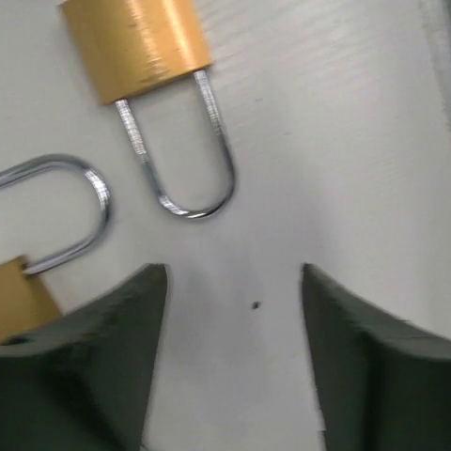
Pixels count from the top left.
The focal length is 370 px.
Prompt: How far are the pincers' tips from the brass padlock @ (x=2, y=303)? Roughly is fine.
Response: Roughly 14 cm.

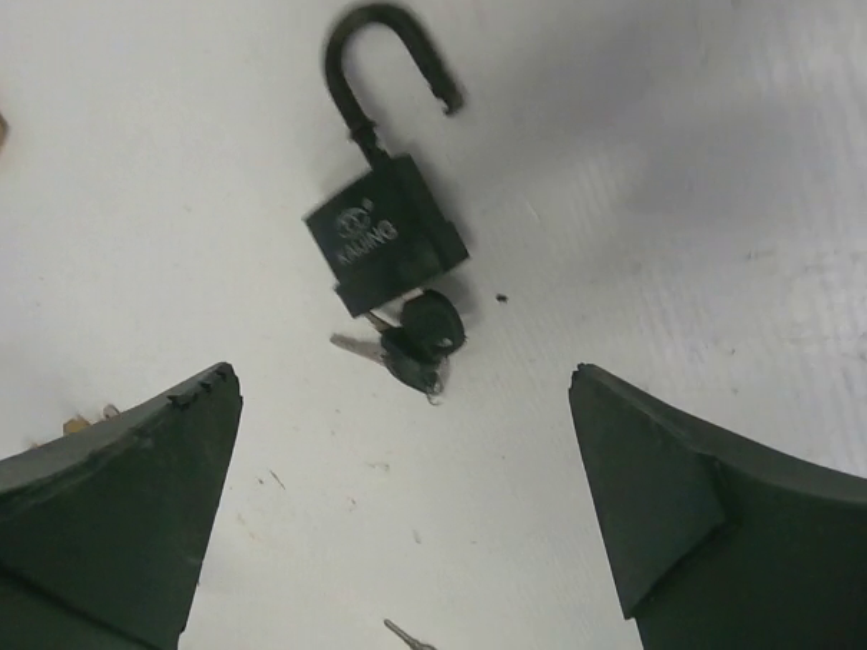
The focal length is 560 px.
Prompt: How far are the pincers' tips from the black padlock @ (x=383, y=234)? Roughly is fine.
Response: Roughly 8 cm.

